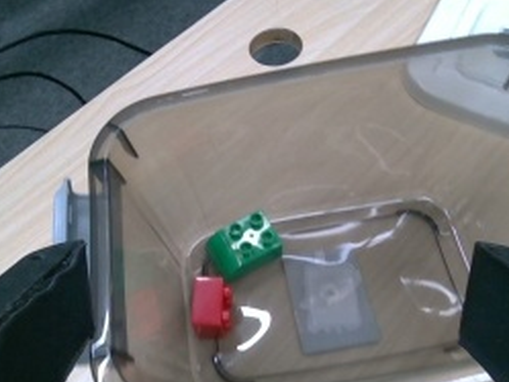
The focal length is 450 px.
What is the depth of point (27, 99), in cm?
130.3
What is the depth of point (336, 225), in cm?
32.6
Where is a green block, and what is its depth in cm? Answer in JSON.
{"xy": [244, 246], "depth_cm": 30.3}
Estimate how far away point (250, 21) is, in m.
0.435
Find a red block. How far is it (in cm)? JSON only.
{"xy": [211, 293], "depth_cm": 28.2}
